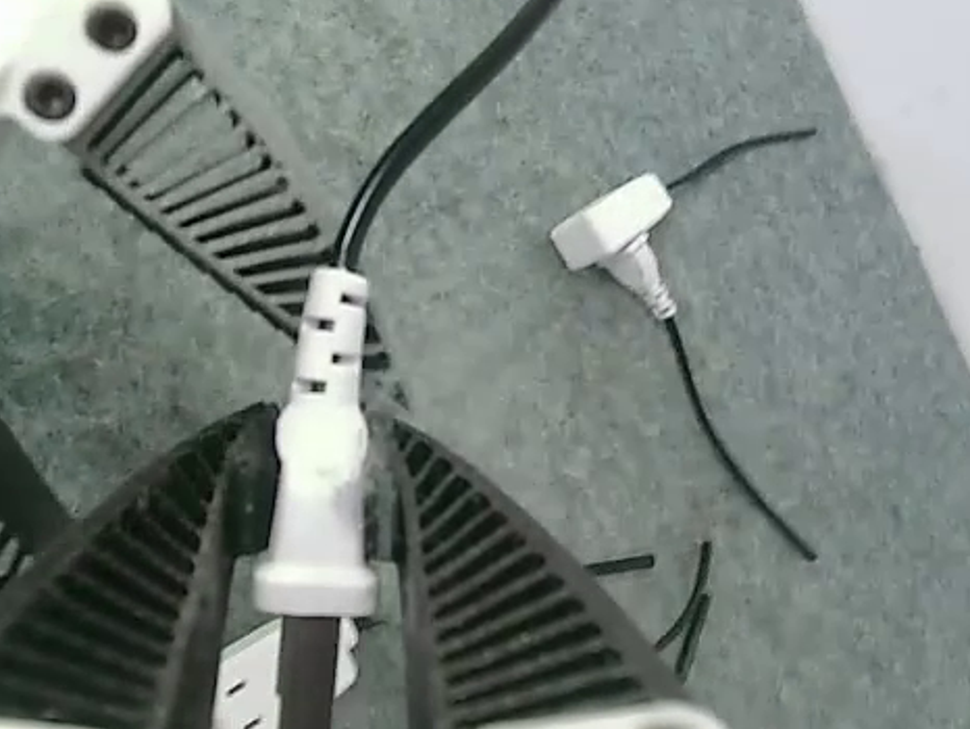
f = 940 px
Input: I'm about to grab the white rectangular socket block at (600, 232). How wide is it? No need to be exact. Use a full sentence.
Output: The span of the white rectangular socket block at (600, 232) from edge to edge is 2 cm.
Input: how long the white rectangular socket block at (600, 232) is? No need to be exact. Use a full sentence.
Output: Measured end to end, the white rectangular socket block at (600, 232) is approximately 5 cm.
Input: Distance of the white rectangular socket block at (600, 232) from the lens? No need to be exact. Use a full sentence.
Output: From the viewpoint of this photo, the white rectangular socket block at (600, 232) is 38 cm away.
